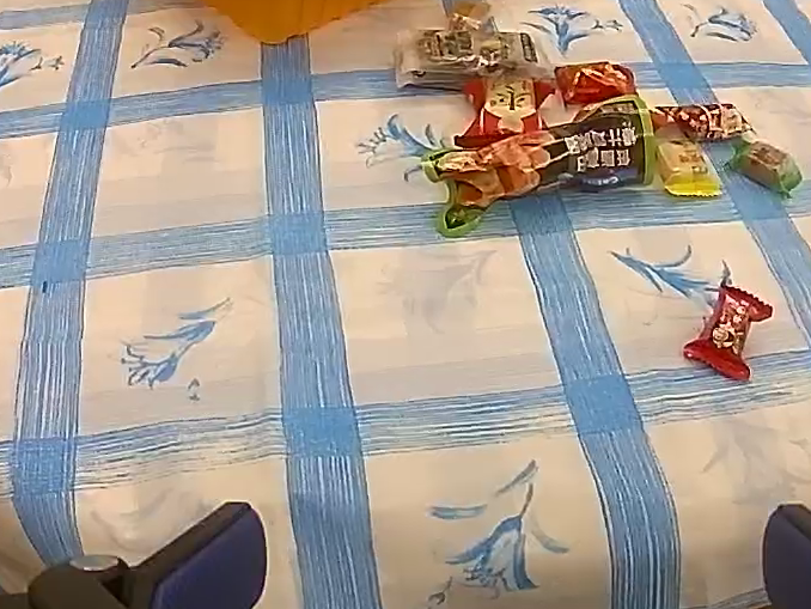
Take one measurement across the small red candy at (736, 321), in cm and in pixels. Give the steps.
Real size ≈ 3.7 cm
Edge pixels: (714, 369), (749, 293)
Apparent size = sqrt((749 - 714)^2 + (369 - 293)^2) = 84 px
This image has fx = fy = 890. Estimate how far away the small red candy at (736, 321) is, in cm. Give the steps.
Distance = focal length * real size / apparent size = 890 * 3.7 / 84 = 39.2 cm
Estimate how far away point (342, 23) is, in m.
0.526
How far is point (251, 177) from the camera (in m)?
0.430
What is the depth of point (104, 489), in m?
0.313
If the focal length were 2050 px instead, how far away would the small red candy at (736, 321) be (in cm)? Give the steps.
Distance = focal length * real size / apparent size = 2050 * 3.7 / 84 = 90.3 cm
